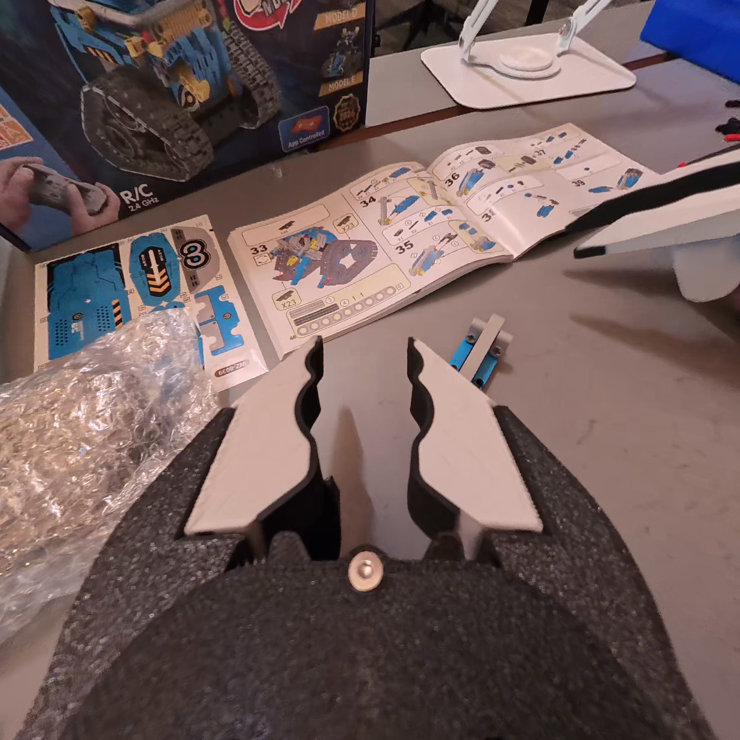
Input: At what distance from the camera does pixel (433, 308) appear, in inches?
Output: About 8.5 in.
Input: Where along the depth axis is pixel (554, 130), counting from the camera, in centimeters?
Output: About 31.7 cm.
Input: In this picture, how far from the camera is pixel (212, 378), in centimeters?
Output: About 19.1 cm.
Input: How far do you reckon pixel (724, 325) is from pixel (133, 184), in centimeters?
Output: About 44.0 cm.
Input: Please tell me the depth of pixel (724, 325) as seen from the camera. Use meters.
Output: About 0.206 m.
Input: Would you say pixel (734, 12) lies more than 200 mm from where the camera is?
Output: Yes.
